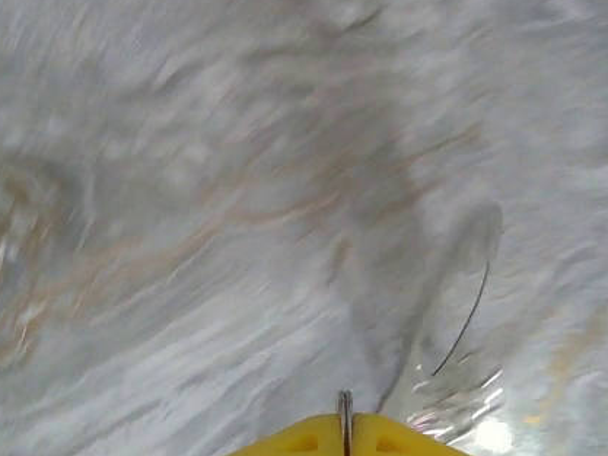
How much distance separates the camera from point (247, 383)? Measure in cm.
around 21.2 cm

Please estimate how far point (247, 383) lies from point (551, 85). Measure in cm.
around 23.9 cm

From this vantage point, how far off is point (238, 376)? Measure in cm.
around 21.2 cm

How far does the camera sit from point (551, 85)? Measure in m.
around 0.319 m

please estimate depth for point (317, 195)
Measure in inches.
around 9.7 in

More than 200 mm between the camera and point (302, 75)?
yes

